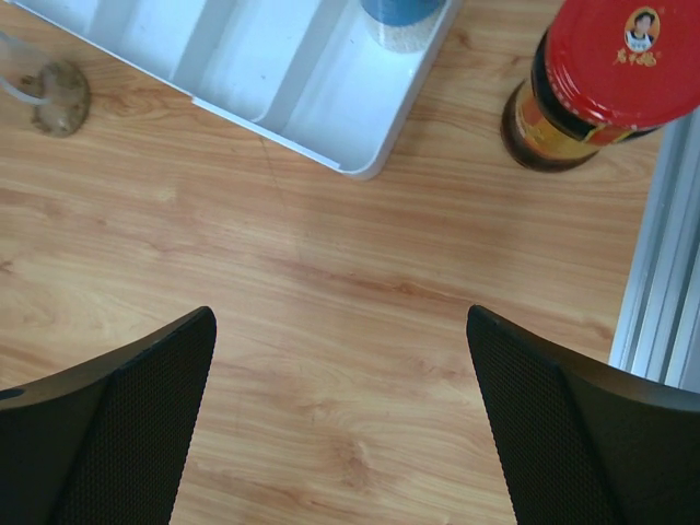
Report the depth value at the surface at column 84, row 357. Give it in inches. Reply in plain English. The depth of the surface at column 84, row 357 is 14.6 inches.
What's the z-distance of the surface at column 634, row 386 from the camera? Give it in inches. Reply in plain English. The camera is separated from the surface at column 634, row 386 by 3.1 inches.
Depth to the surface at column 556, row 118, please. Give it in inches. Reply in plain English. Looking through the camera, the surface at column 556, row 118 is about 7.4 inches away.
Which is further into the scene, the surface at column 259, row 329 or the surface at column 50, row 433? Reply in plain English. Between the surface at column 259, row 329 and the surface at column 50, row 433, the more distant from the lens is the surface at column 259, row 329.
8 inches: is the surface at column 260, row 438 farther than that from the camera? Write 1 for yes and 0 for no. 1
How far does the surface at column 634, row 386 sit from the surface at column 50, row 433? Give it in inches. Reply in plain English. As the crow flies, the surface at column 50, row 433 to the surface at column 634, row 386 is 4.0 inches.
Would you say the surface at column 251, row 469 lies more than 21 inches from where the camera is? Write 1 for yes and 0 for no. 0
